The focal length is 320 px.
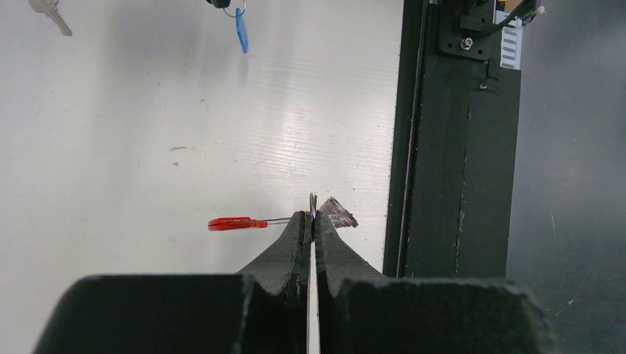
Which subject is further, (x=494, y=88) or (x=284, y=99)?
(x=494, y=88)

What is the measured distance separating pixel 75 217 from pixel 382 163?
32.5cm

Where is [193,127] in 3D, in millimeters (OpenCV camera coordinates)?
(-131, -55, 338)

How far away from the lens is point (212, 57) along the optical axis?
1.128 feet

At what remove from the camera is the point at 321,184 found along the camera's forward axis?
354 mm

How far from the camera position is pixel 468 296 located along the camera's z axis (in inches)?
1.27

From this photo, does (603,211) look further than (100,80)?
Yes

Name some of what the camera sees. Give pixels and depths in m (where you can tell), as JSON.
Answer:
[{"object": "small silver key", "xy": [52, 13]}, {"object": "black base plate", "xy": [443, 184], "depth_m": 0.378}, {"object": "keyring", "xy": [241, 31]}]

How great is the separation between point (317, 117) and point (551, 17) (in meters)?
0.340

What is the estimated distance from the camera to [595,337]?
1.312ft

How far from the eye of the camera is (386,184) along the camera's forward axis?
0.365 meters

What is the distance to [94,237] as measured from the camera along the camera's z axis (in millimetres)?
319

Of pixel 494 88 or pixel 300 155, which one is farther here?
pixel 494 88

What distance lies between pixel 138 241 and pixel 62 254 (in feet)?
0.236

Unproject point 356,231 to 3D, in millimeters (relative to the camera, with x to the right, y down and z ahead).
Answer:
(44, 57, 358)

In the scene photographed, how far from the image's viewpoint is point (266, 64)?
352mm

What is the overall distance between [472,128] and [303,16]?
238mm

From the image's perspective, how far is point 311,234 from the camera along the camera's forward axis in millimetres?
113
